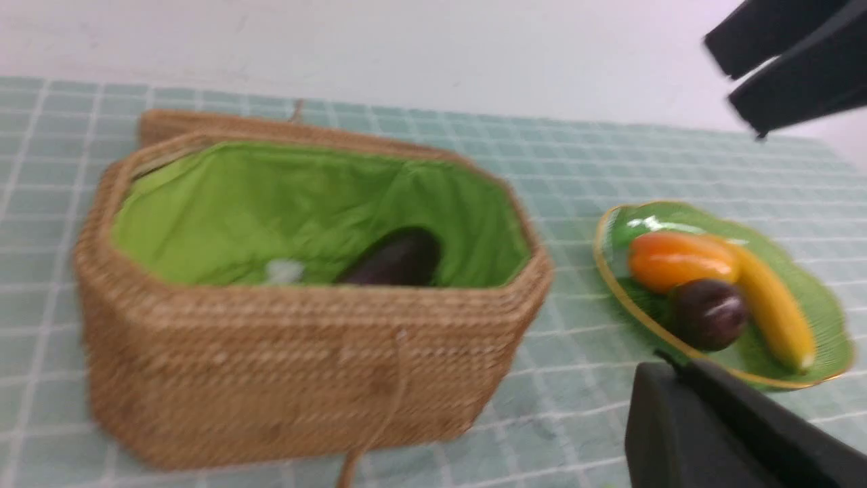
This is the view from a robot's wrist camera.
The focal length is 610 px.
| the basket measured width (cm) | 23.2 |
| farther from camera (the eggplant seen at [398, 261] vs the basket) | eggplant |
